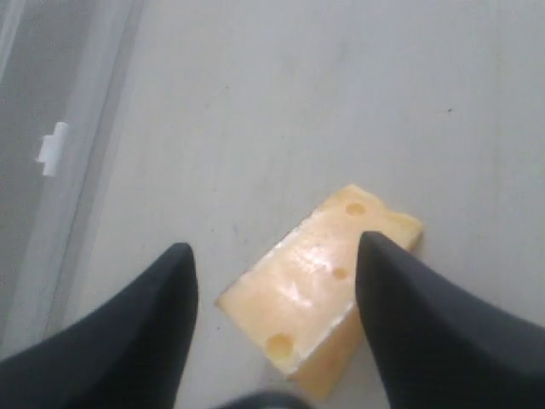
Looking through the camera, the spot at (x=92, y=67) is about 25.3 cm away.
The scene depth at the spot at (x=462, y=345) is 6.7 cm.
From the lens, the spot at (x=183, y=317) is about 11.1 cm away.
The spot at (x=395, y=336) and the spot at (x=95, y=370) differ in depth, and the closer of them is the spot at (x=95, y=370).
Between the spot at (x=183, y=317) and the spot at (x=392, y=351), the distance is 5.4 cm.
The direct distance between the spot at (x=462, y=345) and the spot at (x=395, y=336) works out to 1.8 cm.
The distance between the lens and the spot at (x=392, y=351) is 8.6 cm.
